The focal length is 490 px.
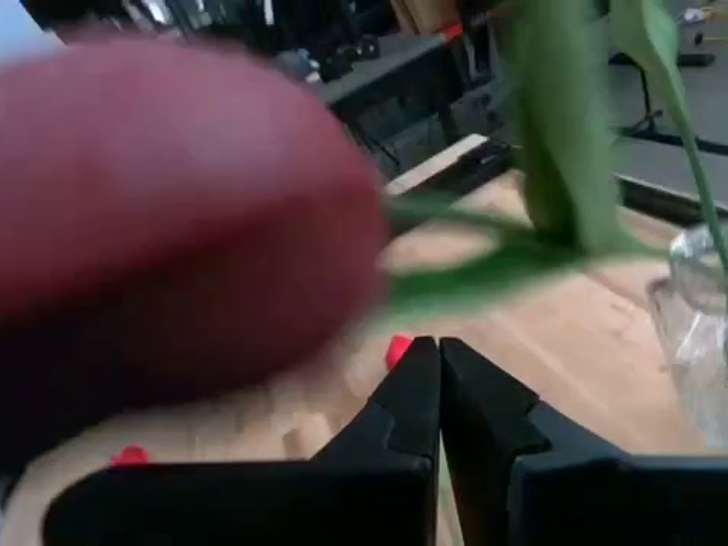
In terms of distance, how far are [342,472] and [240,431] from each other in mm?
493

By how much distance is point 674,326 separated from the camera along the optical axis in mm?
237

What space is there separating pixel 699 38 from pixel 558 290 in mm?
3179

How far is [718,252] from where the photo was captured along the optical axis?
0.213m

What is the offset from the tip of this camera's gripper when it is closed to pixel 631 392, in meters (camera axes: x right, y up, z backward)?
(0.166, -0.063, -0.217)

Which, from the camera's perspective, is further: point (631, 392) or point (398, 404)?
point (631, 392)

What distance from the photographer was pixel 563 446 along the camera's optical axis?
59 mm

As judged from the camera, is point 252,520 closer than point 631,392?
Yes

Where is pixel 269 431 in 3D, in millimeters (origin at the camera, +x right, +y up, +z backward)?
(-88, -150, -471)

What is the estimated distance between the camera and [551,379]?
36.6 cm

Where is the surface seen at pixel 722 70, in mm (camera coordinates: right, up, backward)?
(1839, 1040, -2375)

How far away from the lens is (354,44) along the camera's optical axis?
1120 mm

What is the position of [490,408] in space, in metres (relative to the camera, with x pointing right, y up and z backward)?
(0.018, -0.020, -0.070)

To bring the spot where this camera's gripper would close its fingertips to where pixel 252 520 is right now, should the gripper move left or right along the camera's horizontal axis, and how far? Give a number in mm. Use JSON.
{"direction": "left", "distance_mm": 26}

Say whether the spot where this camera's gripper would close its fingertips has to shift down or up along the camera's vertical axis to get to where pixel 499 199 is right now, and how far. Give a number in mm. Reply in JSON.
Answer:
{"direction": "up", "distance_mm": 114}

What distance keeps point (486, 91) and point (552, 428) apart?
3.660m

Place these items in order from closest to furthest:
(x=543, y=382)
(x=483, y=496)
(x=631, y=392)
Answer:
(x=483, y=496), (x=631, y=392), (x=543, y=382)

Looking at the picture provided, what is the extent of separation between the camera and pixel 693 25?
2.891m

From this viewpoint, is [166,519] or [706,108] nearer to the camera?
[166,519]

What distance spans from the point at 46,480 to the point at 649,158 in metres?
2.307

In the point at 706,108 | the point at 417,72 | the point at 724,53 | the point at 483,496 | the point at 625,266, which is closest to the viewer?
the point at 483,496

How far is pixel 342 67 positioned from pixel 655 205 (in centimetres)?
73.5

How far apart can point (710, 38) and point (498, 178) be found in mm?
2913

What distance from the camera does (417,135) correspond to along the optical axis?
11.114 feet

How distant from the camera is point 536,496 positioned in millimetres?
50

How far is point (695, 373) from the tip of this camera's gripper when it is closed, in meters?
0.182

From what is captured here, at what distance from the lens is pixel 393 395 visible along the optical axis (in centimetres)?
7.4
